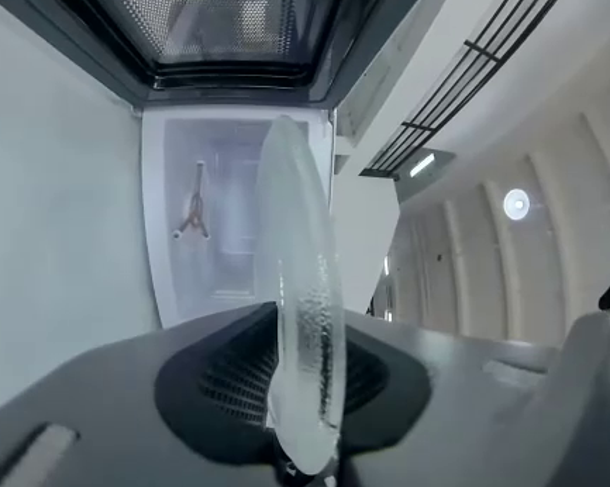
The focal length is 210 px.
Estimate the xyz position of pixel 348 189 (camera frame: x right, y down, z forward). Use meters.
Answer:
(0.814, -0.982, 3.800)

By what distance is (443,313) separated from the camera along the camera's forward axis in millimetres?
4857

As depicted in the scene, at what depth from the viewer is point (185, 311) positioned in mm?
300

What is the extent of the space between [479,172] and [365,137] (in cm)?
300.3

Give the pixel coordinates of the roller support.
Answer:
(193,217)

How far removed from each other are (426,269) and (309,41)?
6144mm

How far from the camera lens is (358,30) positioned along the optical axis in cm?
8.6

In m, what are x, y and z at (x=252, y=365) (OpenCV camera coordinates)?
(-0.023, 0.057, 0.094)

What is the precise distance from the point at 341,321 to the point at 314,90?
0.617ft

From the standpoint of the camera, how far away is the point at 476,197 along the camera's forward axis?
4.012m

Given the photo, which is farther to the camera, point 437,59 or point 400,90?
point 400,90

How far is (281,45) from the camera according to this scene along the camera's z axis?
11.8cm

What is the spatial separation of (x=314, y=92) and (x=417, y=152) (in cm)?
432.5

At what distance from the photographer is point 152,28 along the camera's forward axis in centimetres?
8.1

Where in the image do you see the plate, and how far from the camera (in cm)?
[302, 313], 9.9 cm

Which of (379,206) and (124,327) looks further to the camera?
(379,206)

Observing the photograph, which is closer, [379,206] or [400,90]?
[400,90]

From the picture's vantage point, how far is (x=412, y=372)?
0.204ft

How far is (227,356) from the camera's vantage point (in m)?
0.077
